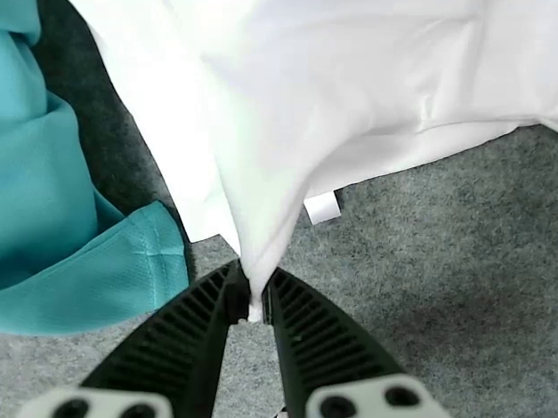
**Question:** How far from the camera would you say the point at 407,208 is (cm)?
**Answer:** The camera is 18.4 centimetres from the point at 407,208.

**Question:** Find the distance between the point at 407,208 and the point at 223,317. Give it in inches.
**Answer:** It's about 4.2 inches.

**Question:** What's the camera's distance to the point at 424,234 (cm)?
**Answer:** It's about 18.9 centimetres away.

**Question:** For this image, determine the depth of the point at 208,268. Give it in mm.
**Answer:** 195 millimetres, roughly.

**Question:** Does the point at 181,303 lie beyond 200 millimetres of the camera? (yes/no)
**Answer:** no

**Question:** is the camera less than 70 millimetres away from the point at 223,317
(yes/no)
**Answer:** no

